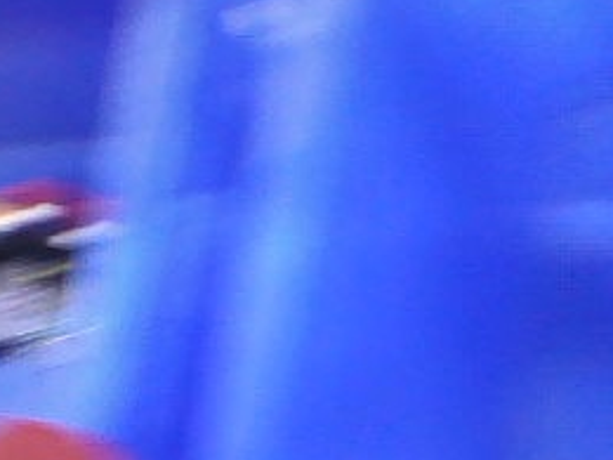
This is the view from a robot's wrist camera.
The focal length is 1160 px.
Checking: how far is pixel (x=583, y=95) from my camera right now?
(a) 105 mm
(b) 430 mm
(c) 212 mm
b
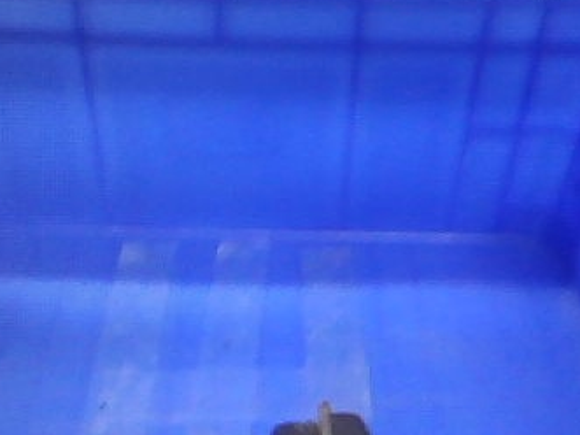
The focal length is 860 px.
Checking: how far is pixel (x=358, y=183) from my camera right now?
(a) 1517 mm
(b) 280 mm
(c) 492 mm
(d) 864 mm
c
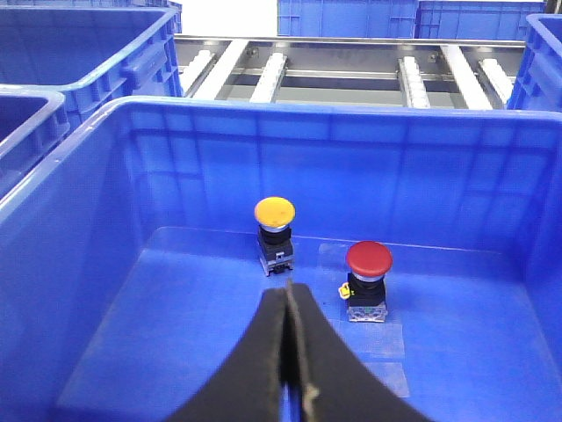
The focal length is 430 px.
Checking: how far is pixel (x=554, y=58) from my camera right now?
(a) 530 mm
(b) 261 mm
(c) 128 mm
a
